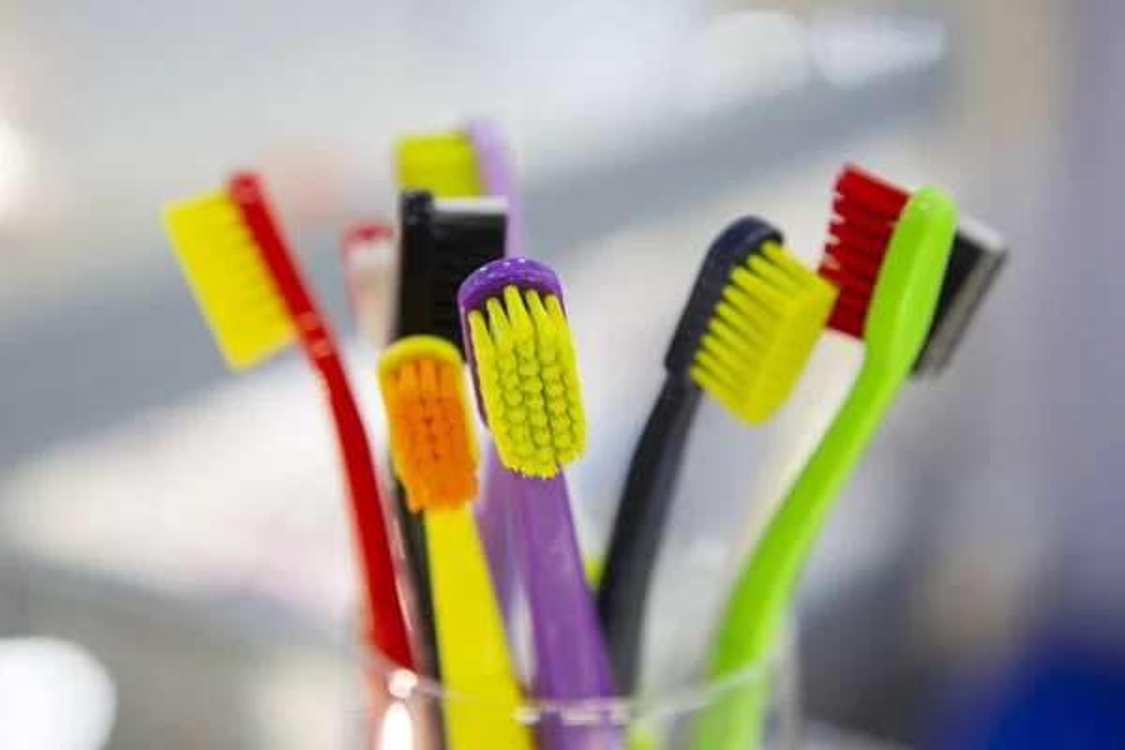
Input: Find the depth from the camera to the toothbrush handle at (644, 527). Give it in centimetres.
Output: 27.5 centimetres
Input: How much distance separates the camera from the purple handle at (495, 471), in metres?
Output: 0.281 metres
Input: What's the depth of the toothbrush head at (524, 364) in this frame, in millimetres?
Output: 234 millimetres
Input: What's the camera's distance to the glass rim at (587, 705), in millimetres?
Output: 276 millimetres
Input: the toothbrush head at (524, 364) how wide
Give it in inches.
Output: 0.5 inches
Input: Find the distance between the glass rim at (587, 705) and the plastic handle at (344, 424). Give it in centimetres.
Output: 5.1 centimetres
